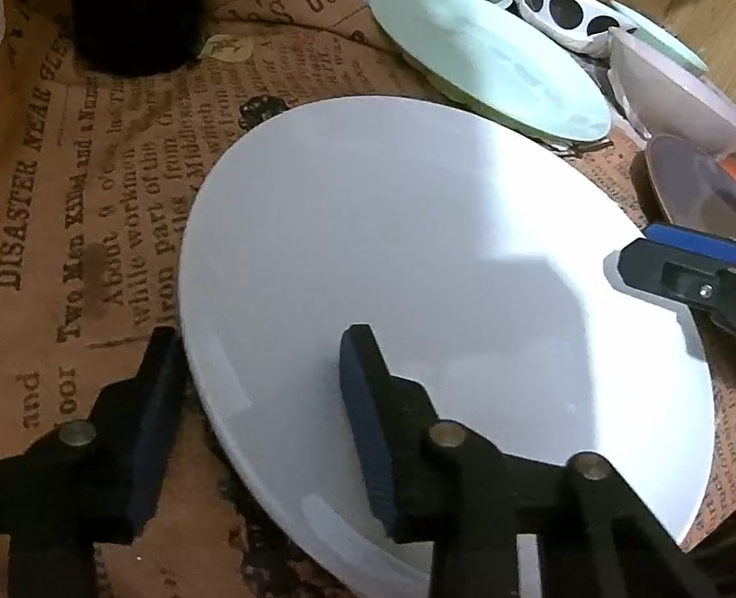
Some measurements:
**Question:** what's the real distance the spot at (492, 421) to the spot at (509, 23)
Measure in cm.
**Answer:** 32.2 cm

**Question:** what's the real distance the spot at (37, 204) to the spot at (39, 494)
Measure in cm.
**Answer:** 12.6 cm

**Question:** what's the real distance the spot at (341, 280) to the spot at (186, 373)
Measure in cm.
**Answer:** 5.7 cm

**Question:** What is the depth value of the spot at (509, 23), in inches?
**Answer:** 13.2 in

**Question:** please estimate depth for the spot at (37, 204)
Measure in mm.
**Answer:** 145 mm

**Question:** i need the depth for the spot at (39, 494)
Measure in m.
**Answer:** 0.060 m

